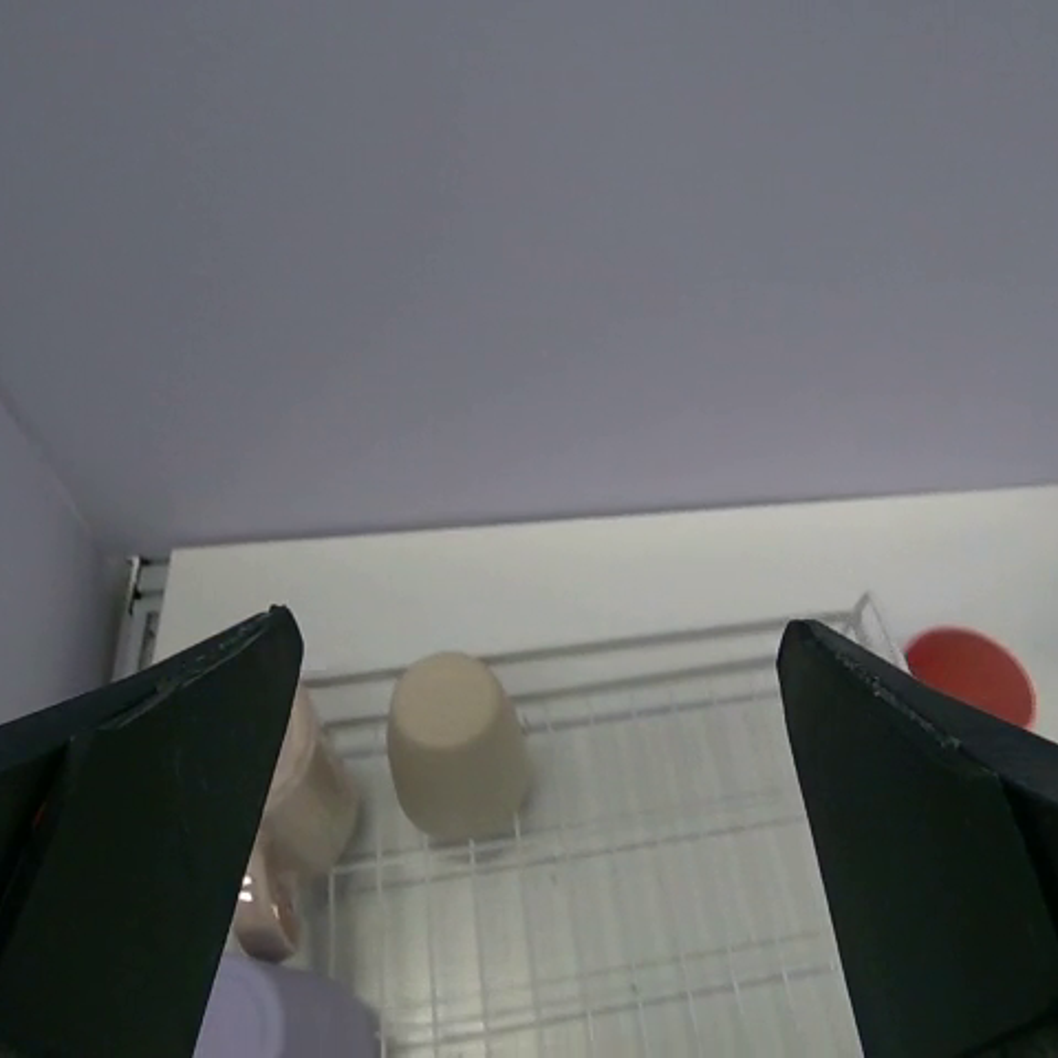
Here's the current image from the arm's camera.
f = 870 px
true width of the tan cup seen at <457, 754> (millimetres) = 66
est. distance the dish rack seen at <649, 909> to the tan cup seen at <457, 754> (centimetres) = 18.5
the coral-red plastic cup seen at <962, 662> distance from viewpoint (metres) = 0.524
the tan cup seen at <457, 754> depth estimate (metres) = 0.414
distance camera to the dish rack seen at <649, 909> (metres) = 0.513
